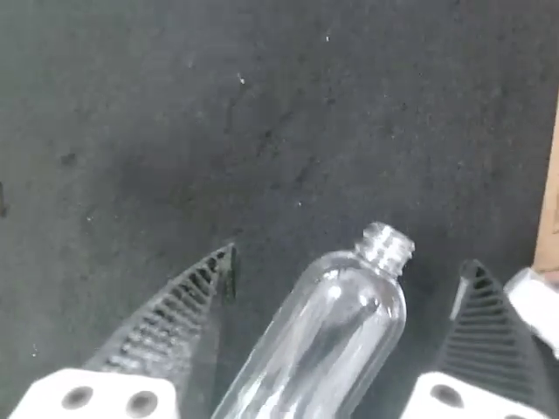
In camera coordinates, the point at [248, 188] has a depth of 7.5 in.
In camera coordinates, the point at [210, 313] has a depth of 4.1 in.
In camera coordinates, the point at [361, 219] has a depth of 6.8 in.
